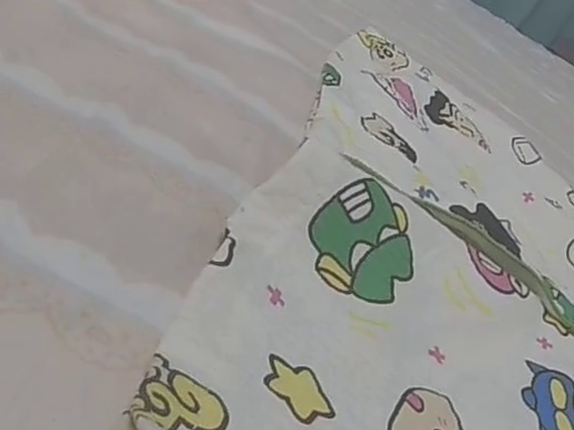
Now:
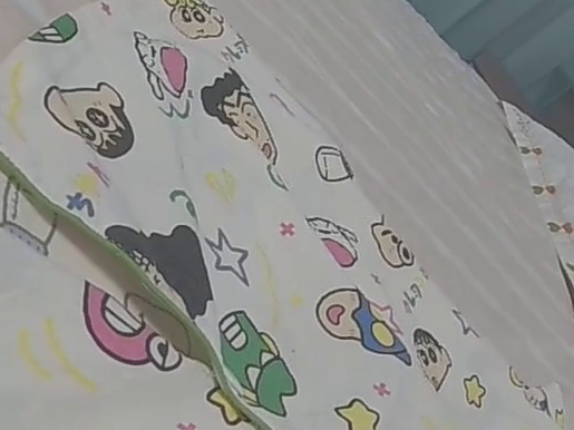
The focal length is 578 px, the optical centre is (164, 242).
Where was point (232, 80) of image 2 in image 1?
[440, 96]
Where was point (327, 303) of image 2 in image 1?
[573, 249]
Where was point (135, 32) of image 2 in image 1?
[365, 71]
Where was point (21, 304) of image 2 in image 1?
[440, 258]
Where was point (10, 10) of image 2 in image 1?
[288, 67]
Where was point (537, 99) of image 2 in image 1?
out of view
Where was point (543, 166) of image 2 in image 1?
out of view
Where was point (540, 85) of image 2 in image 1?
out of view
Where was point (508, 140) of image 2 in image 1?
out of view
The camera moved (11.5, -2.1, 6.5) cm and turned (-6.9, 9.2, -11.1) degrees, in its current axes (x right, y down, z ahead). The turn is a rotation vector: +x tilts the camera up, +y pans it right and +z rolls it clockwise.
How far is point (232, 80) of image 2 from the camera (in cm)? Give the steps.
Match in image 1: (440, 96)
Lens distortion: too large to triangulate
Depth ≈ 33.0 cm
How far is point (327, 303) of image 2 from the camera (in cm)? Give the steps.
Match in image 1: (573, 249)
Lens distortion: too large to triangulate
Depth ≈ 28.5 cm
